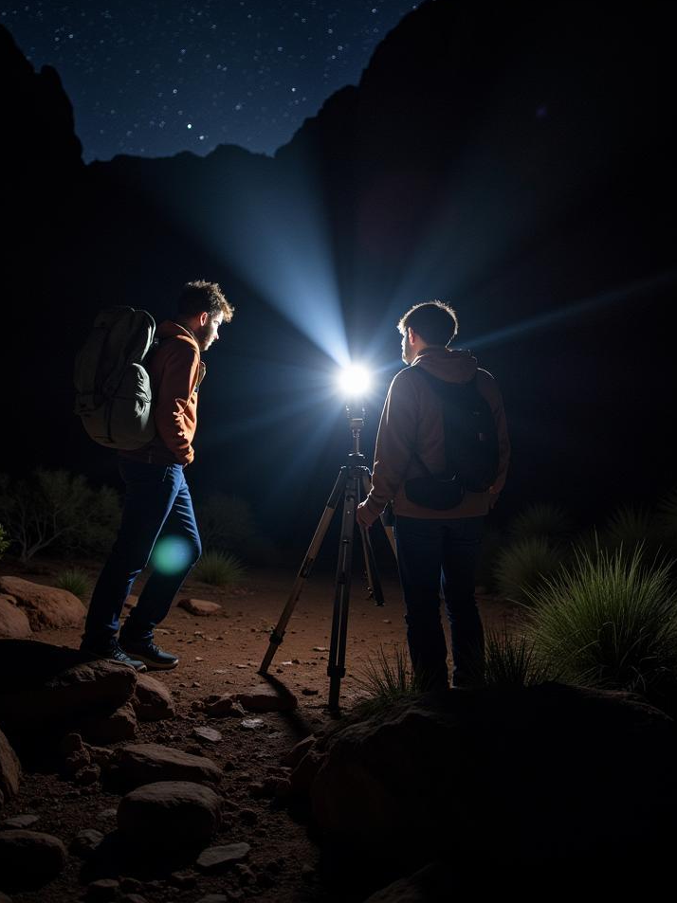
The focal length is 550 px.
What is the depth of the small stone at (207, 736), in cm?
249.4
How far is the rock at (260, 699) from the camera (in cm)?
287.9
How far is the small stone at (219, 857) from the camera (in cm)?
164.9
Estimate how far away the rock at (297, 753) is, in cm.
221.9
